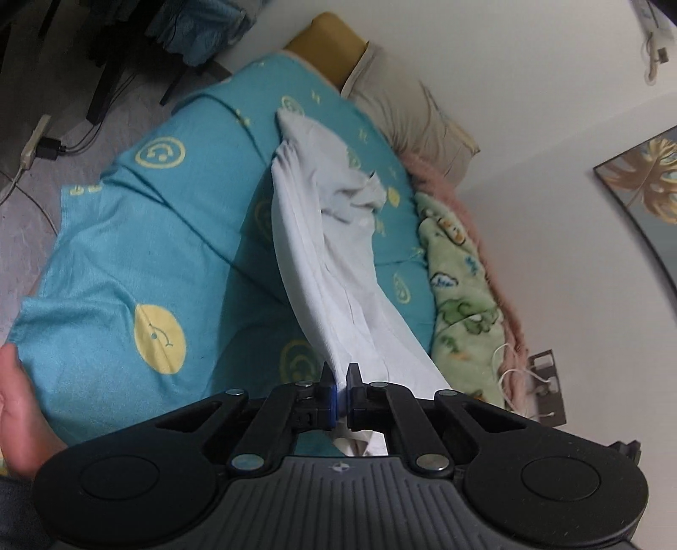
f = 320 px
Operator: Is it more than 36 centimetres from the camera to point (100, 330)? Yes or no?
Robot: no
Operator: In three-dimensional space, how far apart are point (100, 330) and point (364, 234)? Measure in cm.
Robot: approximately 48.8 centimetres
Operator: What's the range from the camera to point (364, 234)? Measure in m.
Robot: approximately 0.604 metres
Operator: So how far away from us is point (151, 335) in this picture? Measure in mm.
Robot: approximately 238 millimetres
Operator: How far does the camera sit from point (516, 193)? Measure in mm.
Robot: approximately 1256 millimetres
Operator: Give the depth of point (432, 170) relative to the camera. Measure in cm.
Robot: approximately 106.8 centimetres
